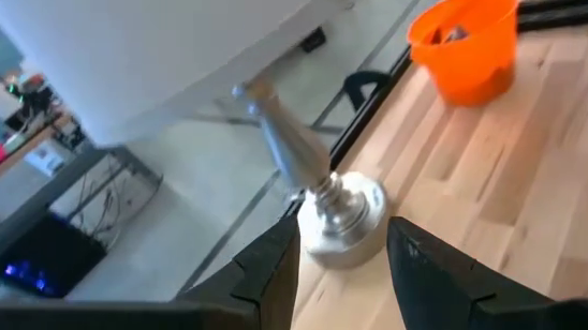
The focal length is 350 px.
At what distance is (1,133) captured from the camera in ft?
8.64

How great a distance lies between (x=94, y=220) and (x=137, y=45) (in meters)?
3.43

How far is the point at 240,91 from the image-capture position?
33.1 centimetres

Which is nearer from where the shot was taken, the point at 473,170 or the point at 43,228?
the point at 473,170

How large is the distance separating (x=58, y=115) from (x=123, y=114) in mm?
2915

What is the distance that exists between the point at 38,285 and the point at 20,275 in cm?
12.9

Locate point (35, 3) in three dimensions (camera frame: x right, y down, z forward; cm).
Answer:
(-13.7, -8.6, 19.5)

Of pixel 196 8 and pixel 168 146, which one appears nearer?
pixel 196 8

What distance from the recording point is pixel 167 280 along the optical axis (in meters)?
2.18

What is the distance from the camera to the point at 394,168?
49.8cm

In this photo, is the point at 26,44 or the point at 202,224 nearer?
the point at 26,44

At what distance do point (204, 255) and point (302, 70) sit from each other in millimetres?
2013

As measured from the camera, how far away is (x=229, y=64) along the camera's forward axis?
20.1cm

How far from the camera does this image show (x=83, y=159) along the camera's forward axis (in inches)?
114.05

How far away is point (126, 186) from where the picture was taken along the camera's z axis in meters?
3.49

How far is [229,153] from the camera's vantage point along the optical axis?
9.706 ft

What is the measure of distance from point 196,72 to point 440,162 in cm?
36.6

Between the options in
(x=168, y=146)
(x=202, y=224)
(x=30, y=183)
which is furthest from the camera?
(x=168, y=146)

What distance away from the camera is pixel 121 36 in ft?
0.64

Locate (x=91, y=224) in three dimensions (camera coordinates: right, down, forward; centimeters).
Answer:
(-175.9, 52.2, 311.0)

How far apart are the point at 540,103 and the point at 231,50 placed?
438 mm

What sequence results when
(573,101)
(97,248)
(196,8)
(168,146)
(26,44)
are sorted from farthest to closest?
(168,146) > (97,248) > (573,101) > (26,44) > (196,8)

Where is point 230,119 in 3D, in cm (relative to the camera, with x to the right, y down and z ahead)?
(-61.6, -44.2, 345.0)
